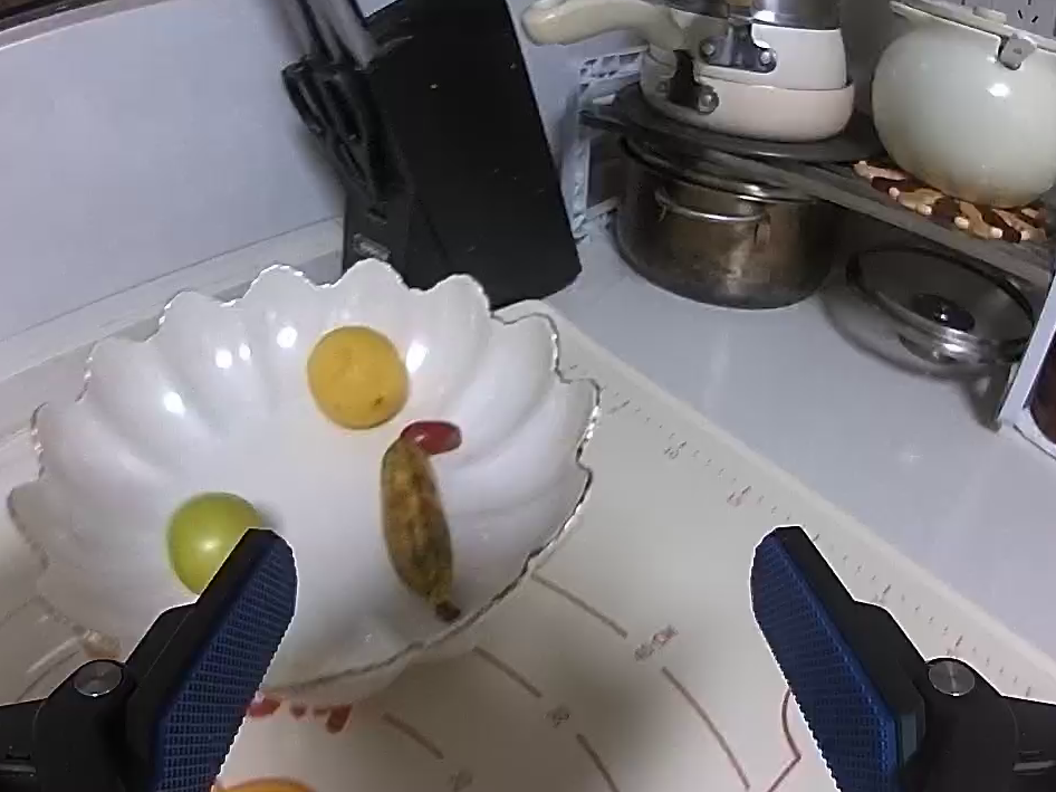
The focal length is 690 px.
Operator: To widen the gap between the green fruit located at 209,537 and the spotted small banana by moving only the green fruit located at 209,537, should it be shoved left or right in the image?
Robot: left
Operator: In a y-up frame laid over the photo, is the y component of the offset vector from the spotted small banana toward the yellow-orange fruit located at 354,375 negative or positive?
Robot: positive
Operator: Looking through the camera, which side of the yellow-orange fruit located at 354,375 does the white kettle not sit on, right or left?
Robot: left
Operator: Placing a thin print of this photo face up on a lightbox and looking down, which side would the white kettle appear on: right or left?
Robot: right
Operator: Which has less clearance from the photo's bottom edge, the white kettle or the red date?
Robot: the red date
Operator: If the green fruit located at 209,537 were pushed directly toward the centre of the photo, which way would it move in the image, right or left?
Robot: right
